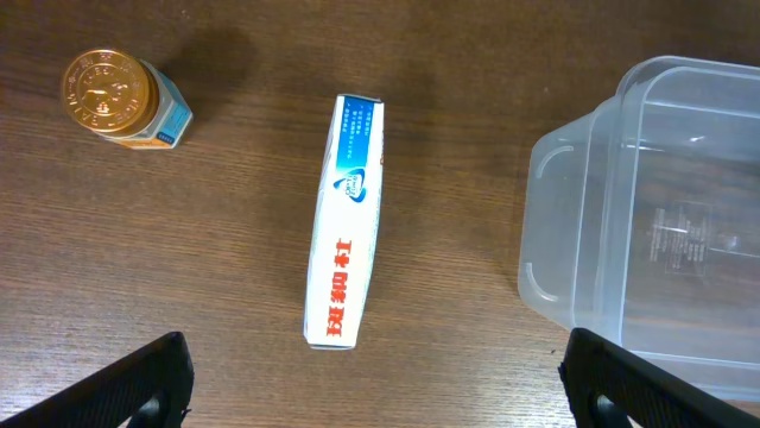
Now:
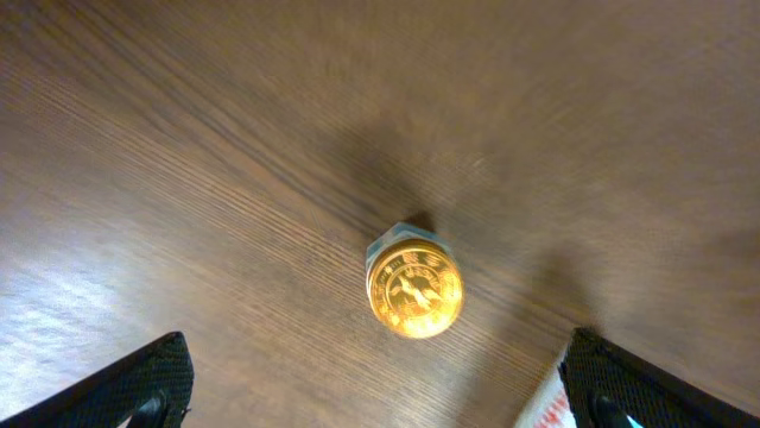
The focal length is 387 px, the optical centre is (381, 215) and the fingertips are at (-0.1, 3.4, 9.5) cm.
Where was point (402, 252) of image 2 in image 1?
[80, 59]
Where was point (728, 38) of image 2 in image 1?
out of view
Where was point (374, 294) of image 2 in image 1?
[71, 106]
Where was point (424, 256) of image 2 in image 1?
[97, 56]
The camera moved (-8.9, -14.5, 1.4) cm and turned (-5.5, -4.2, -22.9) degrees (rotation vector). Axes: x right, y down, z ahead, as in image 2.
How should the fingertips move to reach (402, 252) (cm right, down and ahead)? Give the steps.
Same point in image 1: (80, 59)
Lens distortion: small
Corrected for the turn = (80, 59) rotated by (5.5, 4.2, 22.9) degrees = (198, -79)
Disparity in y = -79 - 252 = -331 px
Pixels from centre = -79 - 215 = -294 px
Depth = (focal length * move down - pixels from centre * move ahead) / disparity = (387 * (-14.5) - (-294) * 1.4) / (-331) = (-5611.5 - (-411.6)) / (-331) = -5199.9 / (-331) = 15.7 cm
Right of the camera = (x - centre x) * depth / focal length = (402 - 381) * 15.7 / 387 = 0.9 cm
Down from the camera = (y - centre y) * depth / focal length = (252 - 215) * 15.7 / 387 = 1.5 cm
From the fingertips = (right, down, depth) - fingertips = (0.9, 1.5, 15.7) - (-0.1, 3.4, 9.5) = (1.0, -1.9, 6.2) cm
Would closing now pinch that exact spot? no
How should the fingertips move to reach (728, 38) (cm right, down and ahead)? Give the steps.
Same point in image 1: out of view, so can't triangulate
Depth by eye ≈ 19.6 cm
Right of the camera ≈ 17.8 cm
Down from the camera ≈ -9.1 cm
From the fingertips = (right, down, depth) - fingertips = (17.8, -9.1, 19.6) - (-0.1, 3.4, 9.5) = (17.9, -12.5, 10.1) cm
Would closing now pinch that exact spot? no
